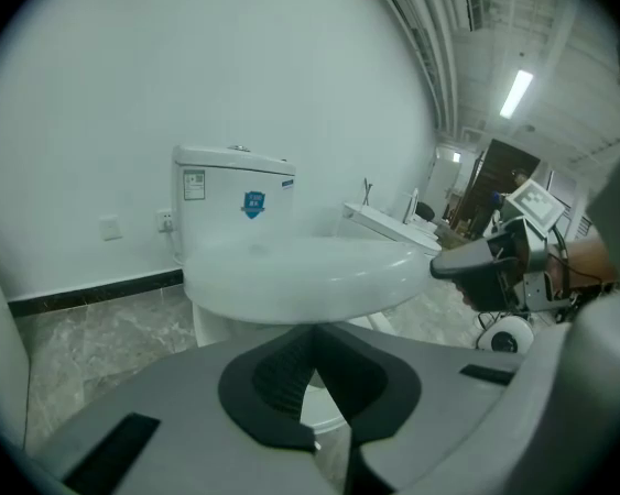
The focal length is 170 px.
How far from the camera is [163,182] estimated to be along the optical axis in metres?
0.507

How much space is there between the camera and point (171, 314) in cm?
58.3

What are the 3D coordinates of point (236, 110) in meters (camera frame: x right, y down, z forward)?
(-0.322, -0.595, 0.560)

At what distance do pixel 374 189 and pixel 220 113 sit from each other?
66.90 inches

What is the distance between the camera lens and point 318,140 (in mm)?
953

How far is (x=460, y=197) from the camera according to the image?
3526 millimetres

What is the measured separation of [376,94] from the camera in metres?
1.053

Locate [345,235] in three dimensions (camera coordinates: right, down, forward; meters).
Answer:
(0.242, -0.079, 1.125)

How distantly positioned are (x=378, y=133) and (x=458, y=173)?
155.15 inches

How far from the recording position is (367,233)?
99.5cm

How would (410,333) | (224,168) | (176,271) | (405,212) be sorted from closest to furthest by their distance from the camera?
1. (224,168)
2. (176,271)
3. (410,333)
4. (405,212)

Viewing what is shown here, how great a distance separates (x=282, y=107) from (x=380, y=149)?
122.5 cm

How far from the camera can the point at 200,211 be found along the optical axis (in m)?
0.327

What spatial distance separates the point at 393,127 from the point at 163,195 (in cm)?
209.8

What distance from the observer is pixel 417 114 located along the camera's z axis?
1734mm

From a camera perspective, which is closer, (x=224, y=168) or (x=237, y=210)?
(x=224, y=168)

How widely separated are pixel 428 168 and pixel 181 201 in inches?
186.52

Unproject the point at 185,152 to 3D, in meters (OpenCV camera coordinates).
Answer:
(-0.248, -0.188, 0.256)

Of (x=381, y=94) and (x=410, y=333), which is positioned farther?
(x=381, y=94)

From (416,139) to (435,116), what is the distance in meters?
1.186

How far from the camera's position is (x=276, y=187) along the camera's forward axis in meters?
0.451

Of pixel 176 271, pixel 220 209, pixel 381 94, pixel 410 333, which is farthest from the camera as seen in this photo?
pixel 381 94

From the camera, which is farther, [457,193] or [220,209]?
[457,193]
